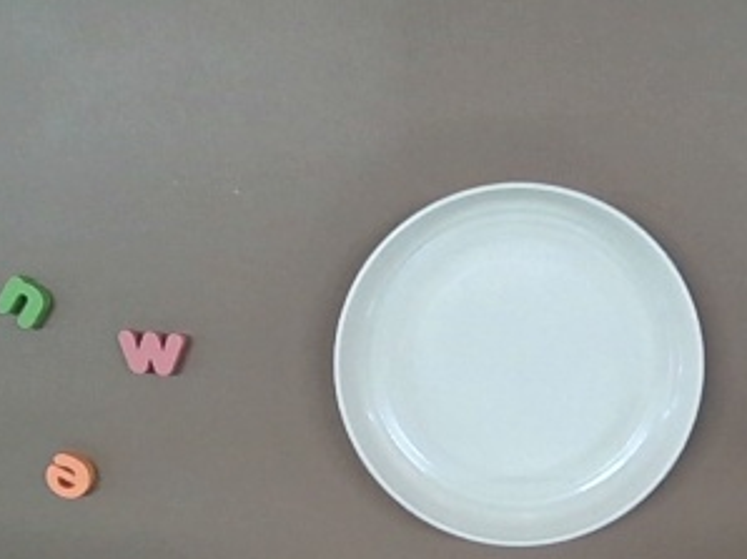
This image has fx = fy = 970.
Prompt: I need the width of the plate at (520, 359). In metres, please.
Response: Around 0.199 meters

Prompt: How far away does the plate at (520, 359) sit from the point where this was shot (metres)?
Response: Around 0.542 meters

